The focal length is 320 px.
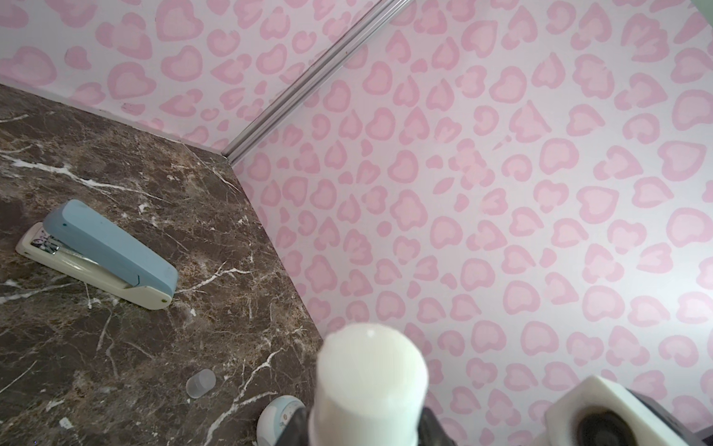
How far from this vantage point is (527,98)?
66.5cm

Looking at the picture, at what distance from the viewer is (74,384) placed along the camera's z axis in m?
0.30

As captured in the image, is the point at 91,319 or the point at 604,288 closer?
the point at 91,319

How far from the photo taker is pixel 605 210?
618mm

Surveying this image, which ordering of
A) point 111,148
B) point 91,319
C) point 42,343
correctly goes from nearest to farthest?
point 42,343 → point 91,319 → point 111,148

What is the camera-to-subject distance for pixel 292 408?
0.47m

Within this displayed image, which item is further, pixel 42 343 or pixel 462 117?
pixel 462 117

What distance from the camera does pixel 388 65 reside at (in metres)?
0.75

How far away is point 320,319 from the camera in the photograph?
78.6 centimetres

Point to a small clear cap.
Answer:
[201, 383]

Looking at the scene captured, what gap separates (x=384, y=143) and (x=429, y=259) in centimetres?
27.1

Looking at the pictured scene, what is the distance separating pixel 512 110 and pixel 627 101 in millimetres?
203

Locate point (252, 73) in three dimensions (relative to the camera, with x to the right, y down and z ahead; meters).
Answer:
(-0.219, -0.290, 0.690)

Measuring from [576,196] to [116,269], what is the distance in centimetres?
77.3

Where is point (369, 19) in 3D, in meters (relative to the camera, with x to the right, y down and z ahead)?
(0.031, -0.423, 0.736)

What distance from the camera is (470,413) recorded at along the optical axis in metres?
0.67

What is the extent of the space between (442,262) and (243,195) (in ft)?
1.61

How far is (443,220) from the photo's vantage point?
70.7 cm
